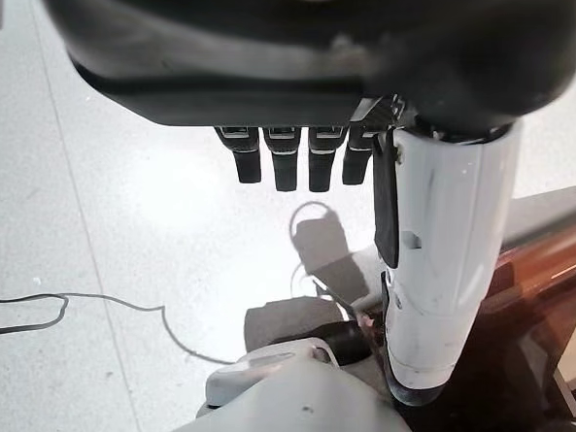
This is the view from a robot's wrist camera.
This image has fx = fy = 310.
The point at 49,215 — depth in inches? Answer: ~24.8in
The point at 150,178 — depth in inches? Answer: ~24.9in
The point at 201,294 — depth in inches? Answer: ~22.5in
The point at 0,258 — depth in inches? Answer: ~24.3in
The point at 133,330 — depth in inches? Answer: ~22.3in
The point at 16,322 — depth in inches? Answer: ~23.1in
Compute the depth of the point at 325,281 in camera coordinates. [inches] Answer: ~22.0in
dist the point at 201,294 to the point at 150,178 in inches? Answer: ~9.9in
